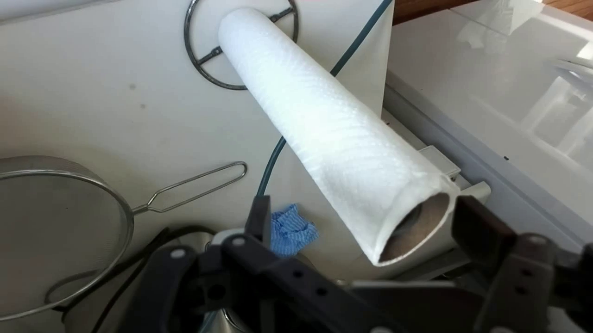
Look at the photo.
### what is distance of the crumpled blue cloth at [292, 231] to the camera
That's 0.576 meters.

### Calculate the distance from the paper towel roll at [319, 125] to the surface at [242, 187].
Straight line: 0.326 meters.

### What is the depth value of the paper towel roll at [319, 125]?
0.202 meters or so.

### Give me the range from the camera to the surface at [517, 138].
Maybe 0.974 meters.

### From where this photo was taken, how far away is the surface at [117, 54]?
0.320 meters from the camera.

